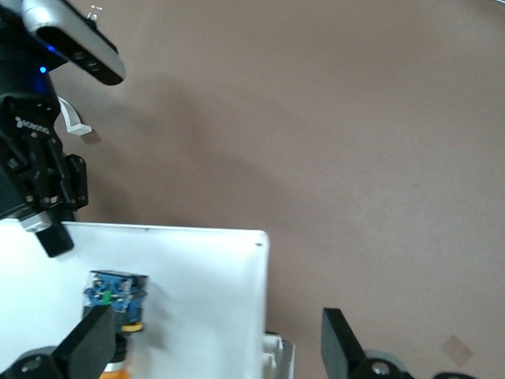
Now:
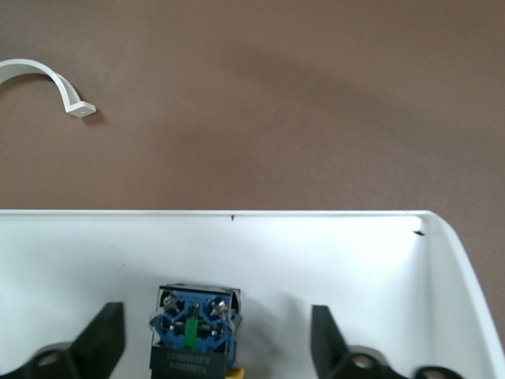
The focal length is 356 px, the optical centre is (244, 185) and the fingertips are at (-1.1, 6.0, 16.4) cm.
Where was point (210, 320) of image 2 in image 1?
[118, 292]
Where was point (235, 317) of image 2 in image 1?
[136, 292]
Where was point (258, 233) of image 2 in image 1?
[162, 241]
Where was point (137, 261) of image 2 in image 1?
[88, 255]
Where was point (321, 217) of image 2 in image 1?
[199, 231]
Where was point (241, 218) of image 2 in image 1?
[152, 231]
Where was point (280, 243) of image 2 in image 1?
[174, 246]
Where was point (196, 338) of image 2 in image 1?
[109, 302]
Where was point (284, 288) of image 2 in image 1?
[175, 277]
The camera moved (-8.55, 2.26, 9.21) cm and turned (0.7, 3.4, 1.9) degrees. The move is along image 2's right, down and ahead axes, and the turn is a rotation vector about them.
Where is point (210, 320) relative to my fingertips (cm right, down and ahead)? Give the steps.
Same point in image 1: (118, 292)
Lens distortion: small
With the camera's turn undone = (118, 292) rotated by (-0.7, -3.4, -1.9) degrees = (97, 304)
Disparity in x = 97 - 210 = -113 px
Pixels from centre = 97 - 244 = -147 px
Depth = (focal length · move right - pixels from centre · move ahead) / disparity = (356 · (-8.55) - (-147) · 9.21) / (-113) = (-3043.8 - (-1353.87)) / (-113) = -1689.93 / (-113) = 15.0 cm
Right of the camera = (x - centre x) · depth / focal length = (210 - 244) · 15.0 / 356 = -1.4 cm
Down from the camera = (y - centre y) · depth / focal length = (320 - 185) · 15.0 / 356 = 5.7 cm
From the fingertips = (right, down, depth) - fingertips = (-1.4, 5.7, 15.0) - (-1.1, 6.0, 16.4) = (-0.3, -0.3, -1.4) cm
Between the fingers? yes
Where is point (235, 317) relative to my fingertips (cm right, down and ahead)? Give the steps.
Same point in image 1: (136, 292)
Lens distortion: small
With the camera's turn undone = (136, 292) rotated by (-0.7, -3.4, -1.9) degrees = (116, 303)
Disparity in x = 116 - 235 = -119 px
Pixels from centre = 116 - 244 = -128 px
Depth = (focal length · move right - pixels from centre · move ahead) / disparity = (356 · (-8.55) - (-128) · 9.21) / (-119) = (-3043.8 - (-1178.88)) / (-119) = -1864.92 / (-119) = 15.7 cm
Right of the camera = (x - centre x) · depth / focal length = (235 - 244) · 15.7 / 356 = -0.4 cm
Down from the camera = (y - centre y) · depth / focal length = (317 - 185) · 15.7 / 356 = 5.8 cm
From the fingertips = (right, down, depth) - fingertips = (-0.4, 5.8, 15.7) - (-1.1, 6.0, 16.4) = (0.7, -0.2, -0.7) cm
Between the fingers? yes
